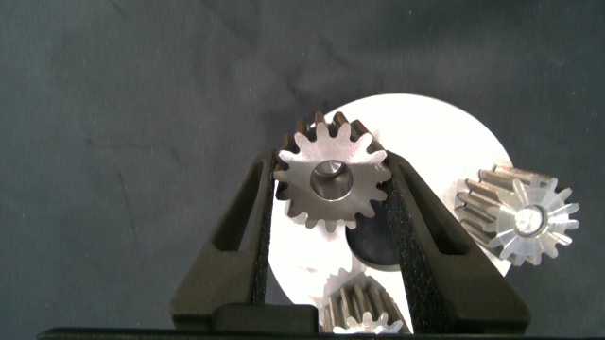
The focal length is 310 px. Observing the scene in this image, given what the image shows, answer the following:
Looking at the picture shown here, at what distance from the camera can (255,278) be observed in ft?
0.235

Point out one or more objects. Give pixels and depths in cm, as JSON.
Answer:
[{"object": "white carrier disc", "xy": [444, 127], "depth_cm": 15.6}]

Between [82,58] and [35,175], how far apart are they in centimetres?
7.0

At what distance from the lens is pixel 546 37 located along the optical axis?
0.157 m

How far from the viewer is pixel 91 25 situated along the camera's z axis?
15.5 centimetres

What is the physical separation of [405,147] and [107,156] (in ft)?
0.521

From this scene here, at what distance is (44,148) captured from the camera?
0.165 m

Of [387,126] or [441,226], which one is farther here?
[387,126]

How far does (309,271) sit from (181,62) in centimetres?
13.0

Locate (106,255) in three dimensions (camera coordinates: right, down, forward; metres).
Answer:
(-0.112, 0.049, 0.174)

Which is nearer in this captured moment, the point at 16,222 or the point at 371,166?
the point at 371,166

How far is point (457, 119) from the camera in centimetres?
15.6

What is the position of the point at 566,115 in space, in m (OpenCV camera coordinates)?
(0.142, -0.029, 0.163)

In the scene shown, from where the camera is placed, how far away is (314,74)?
15.9 cm

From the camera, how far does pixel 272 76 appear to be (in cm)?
15.9

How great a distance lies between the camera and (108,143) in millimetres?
164

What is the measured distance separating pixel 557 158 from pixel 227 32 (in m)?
0.189

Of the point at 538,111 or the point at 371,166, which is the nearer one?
the point at 371,166
